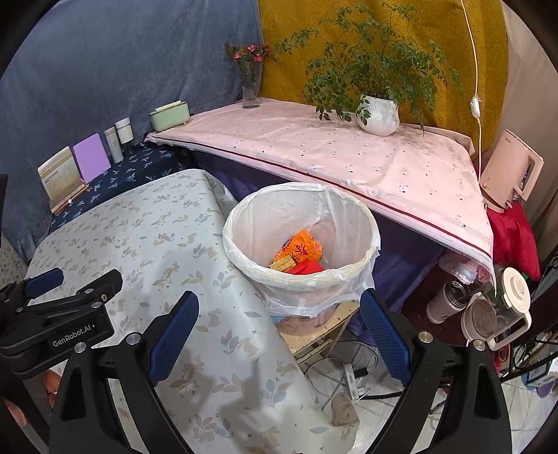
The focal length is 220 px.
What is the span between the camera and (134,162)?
77.8 centimetres

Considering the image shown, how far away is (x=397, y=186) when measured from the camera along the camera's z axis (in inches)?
14.96

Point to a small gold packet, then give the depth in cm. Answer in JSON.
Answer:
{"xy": [283, 262], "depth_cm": 49.2}

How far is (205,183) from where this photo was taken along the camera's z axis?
1.628 feet

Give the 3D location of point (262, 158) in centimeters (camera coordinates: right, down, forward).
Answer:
(-4.5, -18.3, 49.9)

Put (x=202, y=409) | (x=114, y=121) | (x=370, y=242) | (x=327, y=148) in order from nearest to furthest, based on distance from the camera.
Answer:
(x=202, y=409) → (x=370, y=242) → (x=327, y=148) → (x=114, y=121)

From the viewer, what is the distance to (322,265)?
0.502 m

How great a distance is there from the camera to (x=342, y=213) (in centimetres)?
41.8

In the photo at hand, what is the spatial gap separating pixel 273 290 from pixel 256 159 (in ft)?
1.143

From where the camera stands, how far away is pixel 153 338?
6.8cm

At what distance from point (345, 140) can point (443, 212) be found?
376mm

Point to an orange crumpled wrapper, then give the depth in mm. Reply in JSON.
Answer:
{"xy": [301, 248], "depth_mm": 486}

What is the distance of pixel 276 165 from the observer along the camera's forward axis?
47.8cm

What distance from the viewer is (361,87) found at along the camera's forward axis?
2.016ft

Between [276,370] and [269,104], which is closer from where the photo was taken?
[276,370]

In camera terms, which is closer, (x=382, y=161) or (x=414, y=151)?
(x=382, y=161)

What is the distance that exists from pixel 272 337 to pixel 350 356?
31.54 inches

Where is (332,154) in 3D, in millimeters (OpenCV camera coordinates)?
(127, -197, 497)

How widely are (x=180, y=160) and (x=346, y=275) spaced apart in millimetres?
861
